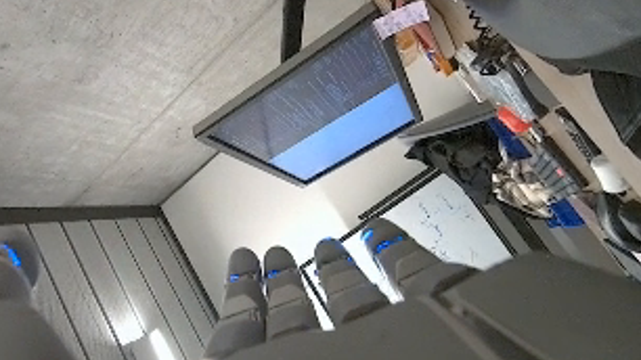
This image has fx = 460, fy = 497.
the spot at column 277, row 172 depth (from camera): 1.21 m
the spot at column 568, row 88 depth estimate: 0.61 m
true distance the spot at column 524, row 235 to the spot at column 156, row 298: 1.63 m
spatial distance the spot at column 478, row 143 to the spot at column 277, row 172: 0.81 m
